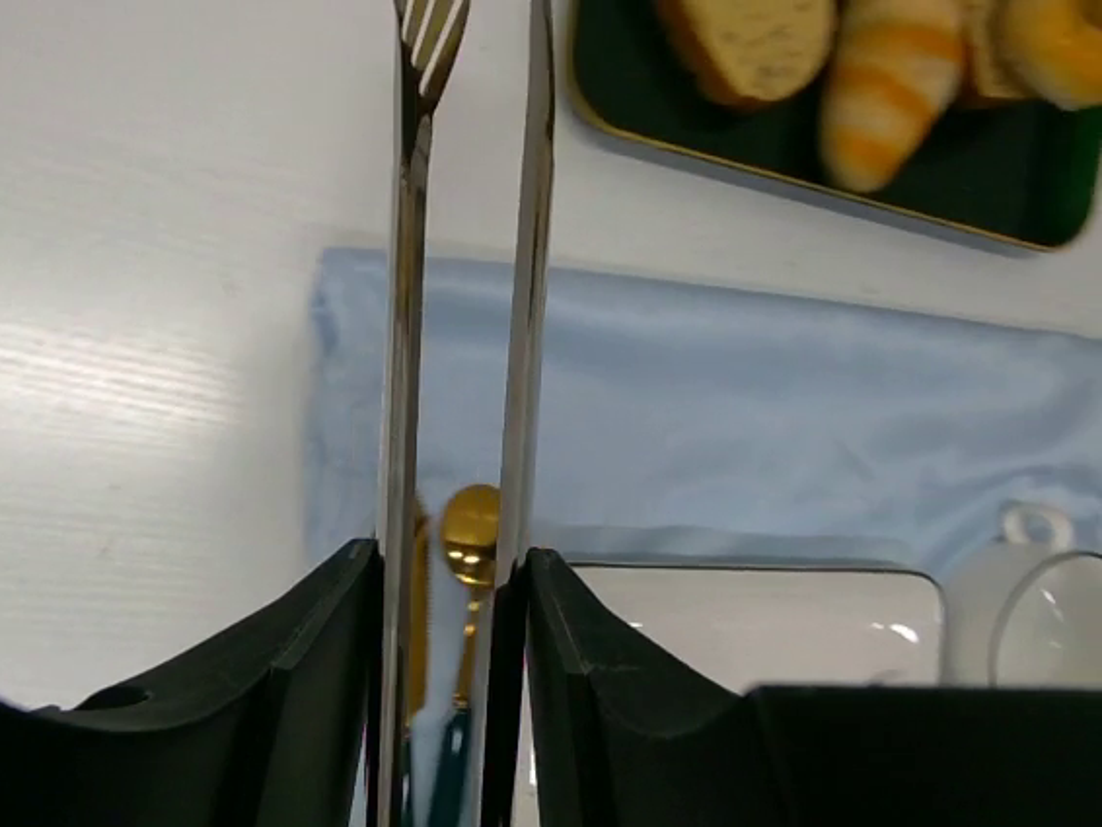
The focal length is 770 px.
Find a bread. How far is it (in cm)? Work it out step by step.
Position in the image: (754, 53)
Endpoints: (678, 54), (828, 54)
Size in pixels = 828 - 678 = 150 px
Physical size: about 6.9 cm
Depth = focal length * physical size / size in pixels = 770 * 6.9 / 150 = 35.4 cm
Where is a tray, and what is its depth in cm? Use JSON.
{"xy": [1005, 174], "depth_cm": 41.4}
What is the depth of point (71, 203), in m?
0.298
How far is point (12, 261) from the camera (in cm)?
29.4
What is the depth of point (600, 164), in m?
0.356
